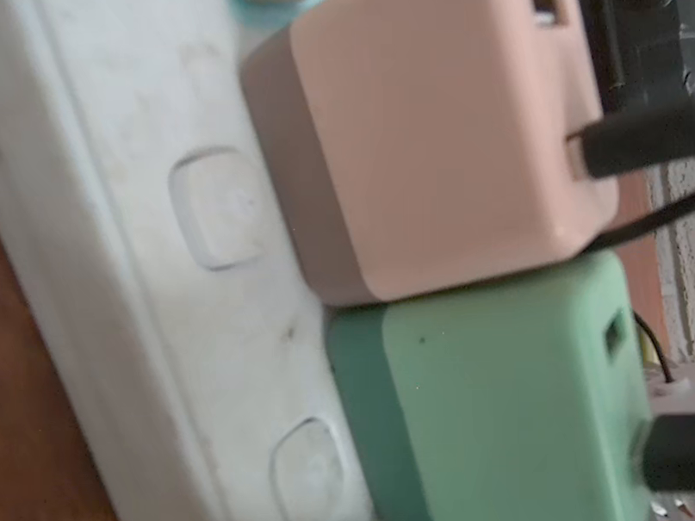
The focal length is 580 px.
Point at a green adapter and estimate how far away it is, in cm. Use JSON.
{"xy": [492, 380], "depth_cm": 8.2}
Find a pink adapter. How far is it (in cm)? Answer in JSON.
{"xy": [423, 93], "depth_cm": 7.2}
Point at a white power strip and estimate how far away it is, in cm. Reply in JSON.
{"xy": [84, 32], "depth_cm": 6.8}
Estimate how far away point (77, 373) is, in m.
0.083
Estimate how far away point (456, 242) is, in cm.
7.6
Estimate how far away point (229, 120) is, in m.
0.084
